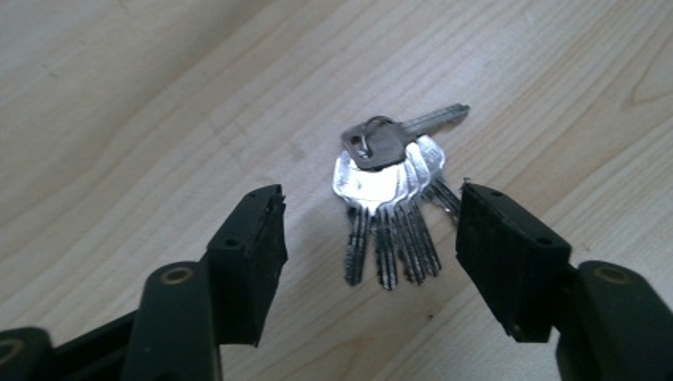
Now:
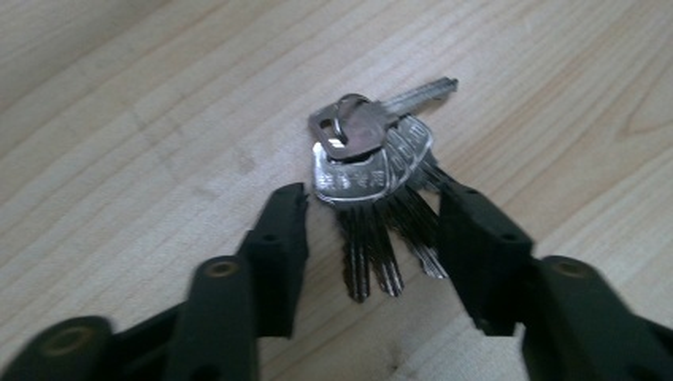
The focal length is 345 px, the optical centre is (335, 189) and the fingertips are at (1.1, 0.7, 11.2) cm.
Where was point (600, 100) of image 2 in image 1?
[603, 76]
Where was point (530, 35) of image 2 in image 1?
[533, 27]
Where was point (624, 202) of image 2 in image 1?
[634, 165]
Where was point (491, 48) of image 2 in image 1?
[497, 41]
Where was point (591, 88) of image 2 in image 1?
[594, 66]
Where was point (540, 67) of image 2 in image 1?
[544, 53]
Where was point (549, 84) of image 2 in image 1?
[554, 67]
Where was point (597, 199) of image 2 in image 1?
[607, 164]
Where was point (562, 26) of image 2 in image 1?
[562, 15]
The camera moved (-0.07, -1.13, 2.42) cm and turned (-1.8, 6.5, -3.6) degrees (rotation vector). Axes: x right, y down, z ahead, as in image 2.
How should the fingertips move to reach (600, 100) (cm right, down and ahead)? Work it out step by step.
Match in image 1: (603, 76)
Lens distortion: small
With the camera's turn undone = (603, 76) rotated by (1.8, -6.5, 3.6) degrees = (553, 88)
Disparity in x = 553 - 600 = -47 px
Pixels from centre = 553 - 335 = 218 px
Depth = (focal length * move right - pixels from centre * move ahead) / disparity = (345 * (-0.07) - 218 * 2.42) / (-47) = (-24.15 - 527.56) / (-47) = -551.71 / (-47) = 11.7 cm
Right of the camera = (x - centre x) * depth / focal length = (600 - 335) * 11.7 / 345 = 9.0 cm
Down from the camera = (y - centre y) * depth / focal length = (100 - 189) * 11.7 / 345 = -3.0 cm
Offset = (right, down, depth) - fingertips = (9.0, -3.0, 11.7) - (1.1, 0.7, 11.2) = (7.9, -3.7, 0.5) cm
Would the fingertips close on that exact spot? no
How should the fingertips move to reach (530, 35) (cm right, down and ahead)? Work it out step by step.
Match in image 1: (533, 27)
Lens distortion: small
With the camera's turn undone = (533, 27) rotated by (1.8, -6.5, 3.6) degrees = (496, 34)
Disparity in x = 496 - 530 = -34 px
Pixels from centre = 496 - 335 = 161 px
Depth = (focal length * move right - pixels from centre * move ahead) / disparity = (345 * (-0.07) - 161 * 2.42) / (-34) = (-24.15 - 389.62) / (-34) = -413.77 / (-34) = 12.2 cm
Right of the camera = (x - centre x) * depth / focal length = (530 - 335) * 12.2 / 345 = 6.9 cm
Down from the camera = (y - centre y) * depth / focal length = (35 - 189) * 12.2 / 345 = -5.4 cm
Offset = (right, down, depth) - fingertips = (6.9, -5.4, 12.2) - (1.1, 0.7, 11.2) = (5.8, -6.1, 1.0) cm
Would the fingertips close on that exact spot? no
